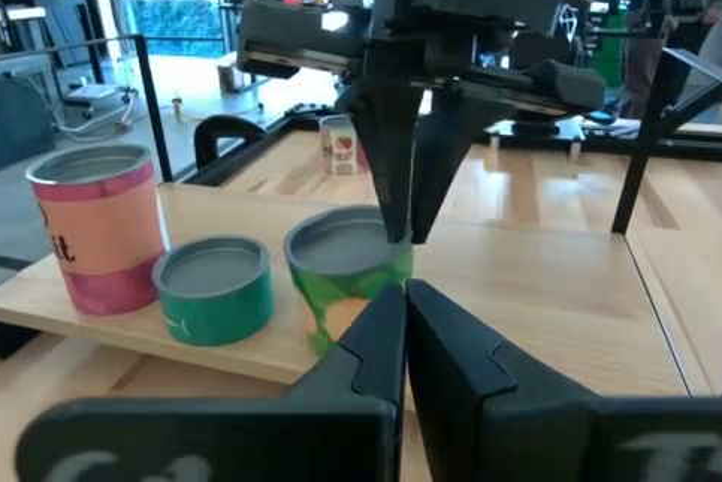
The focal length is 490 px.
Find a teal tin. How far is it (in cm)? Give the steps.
Location: (218, 291)
Opposite edges: (161, 304), (270, 277)
Apparent size = √((270 − 161)² + (304 − 277)²) = 112 px
True size ≈ 5.9 cm
Depth = focal length × true size / apparent size = 490 × 5.9 / 112 = 25.8 cm
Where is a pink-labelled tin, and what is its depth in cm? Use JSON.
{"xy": [99, 228], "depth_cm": 26.3}
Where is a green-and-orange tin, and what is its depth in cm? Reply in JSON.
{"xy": [344, 276], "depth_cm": 21.8}
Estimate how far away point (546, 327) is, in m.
0.262
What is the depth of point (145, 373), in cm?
30.6
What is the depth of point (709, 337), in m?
0.332
